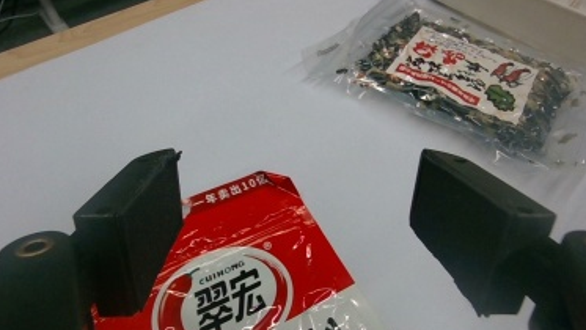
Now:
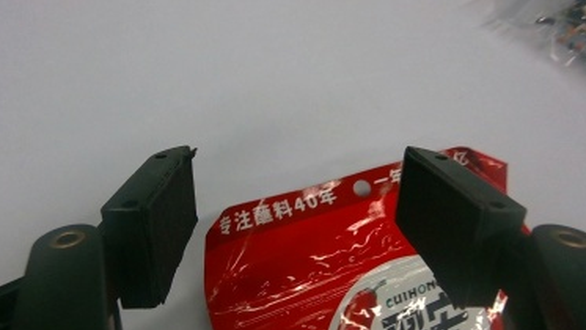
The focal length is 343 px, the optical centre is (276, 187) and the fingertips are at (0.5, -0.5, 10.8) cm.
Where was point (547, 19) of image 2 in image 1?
[342, 69]
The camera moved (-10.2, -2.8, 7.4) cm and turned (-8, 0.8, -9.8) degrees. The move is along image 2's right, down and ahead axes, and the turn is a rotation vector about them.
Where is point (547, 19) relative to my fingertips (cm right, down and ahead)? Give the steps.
Match in image 1: (342, 69)
Lens distortion: small
Without the rotation = (342, 69) rotated by (8, -0.8, 9.8) degrees = (365, 27)
Parallax in x = 365 - 547 = -182 px
Pixels from centre = 365 - 276 = 89 px
Depth = (focal length * move right - pixels from centre * move ahead) / parallax = (343 * (-10.2) - 89 * 7.4) / (-182) = (-3498.6 - 658.6) / (-182) = -4157.2 / (-182) = 22.8 cm
Right of the camera ~ 18.2 cm
Down from the camera ~ -11.4 cm
From the fingertips = (right, down, depth) - fingertips = (18.2, -11.4, 22.8) - (0.5, -0.5, 10.8) = (17.7, -10.9, 12.0) cm
Would the fingertips close on that exact spot? no
